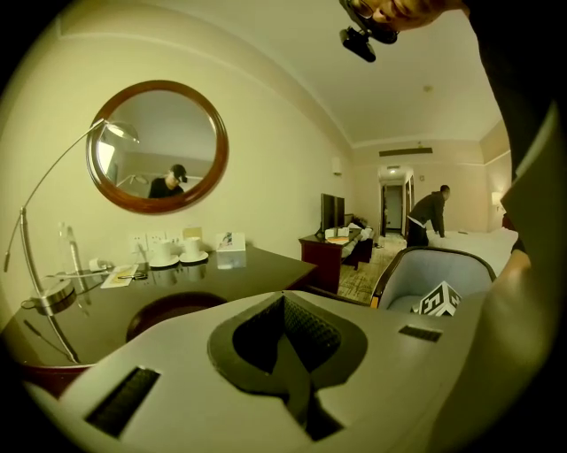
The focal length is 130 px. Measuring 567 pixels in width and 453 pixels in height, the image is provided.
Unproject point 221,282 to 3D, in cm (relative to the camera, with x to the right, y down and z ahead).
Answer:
(-19.6, 19.8, 41.4)

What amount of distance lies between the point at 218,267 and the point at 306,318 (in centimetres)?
54.3

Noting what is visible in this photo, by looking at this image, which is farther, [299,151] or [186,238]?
[299,151]

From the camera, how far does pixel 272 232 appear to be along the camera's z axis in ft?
3.674

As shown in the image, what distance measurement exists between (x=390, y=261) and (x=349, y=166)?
228.8 centimetres

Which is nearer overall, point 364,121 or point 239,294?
point 239,294

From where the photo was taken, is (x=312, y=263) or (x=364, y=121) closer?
(x=312, y=263)

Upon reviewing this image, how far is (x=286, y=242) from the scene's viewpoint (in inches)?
49.59

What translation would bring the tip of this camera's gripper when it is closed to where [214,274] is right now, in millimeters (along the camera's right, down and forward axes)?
(-254, 138, 353)

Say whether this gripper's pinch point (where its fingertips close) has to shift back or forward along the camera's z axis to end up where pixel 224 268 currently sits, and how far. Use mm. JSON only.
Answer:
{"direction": "forward", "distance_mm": 412}

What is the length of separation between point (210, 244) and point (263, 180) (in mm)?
612

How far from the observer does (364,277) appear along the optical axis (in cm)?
171.7

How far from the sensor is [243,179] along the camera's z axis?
889 mm

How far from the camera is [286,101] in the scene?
1.153 meters

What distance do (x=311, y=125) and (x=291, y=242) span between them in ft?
5.134

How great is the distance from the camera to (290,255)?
1.304m

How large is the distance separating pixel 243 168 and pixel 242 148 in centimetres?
15.4

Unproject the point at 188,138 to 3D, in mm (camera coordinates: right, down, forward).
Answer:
(-518, -490, 595)

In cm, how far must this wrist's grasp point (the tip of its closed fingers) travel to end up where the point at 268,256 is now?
60.0

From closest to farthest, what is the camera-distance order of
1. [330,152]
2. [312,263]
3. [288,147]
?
[288,147] < [312,263] < [330,152]

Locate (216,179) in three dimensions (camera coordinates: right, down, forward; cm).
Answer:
(-38.1, -27.5, 74.4)

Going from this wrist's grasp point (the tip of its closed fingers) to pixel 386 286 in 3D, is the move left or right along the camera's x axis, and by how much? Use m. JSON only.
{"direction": "right", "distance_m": 0.543}

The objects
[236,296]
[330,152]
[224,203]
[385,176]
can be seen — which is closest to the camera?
[236,296]

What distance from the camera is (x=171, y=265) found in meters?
0.487

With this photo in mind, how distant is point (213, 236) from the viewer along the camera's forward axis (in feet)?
2.510

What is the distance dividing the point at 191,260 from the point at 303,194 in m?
1.216

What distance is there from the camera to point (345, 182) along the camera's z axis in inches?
102.66
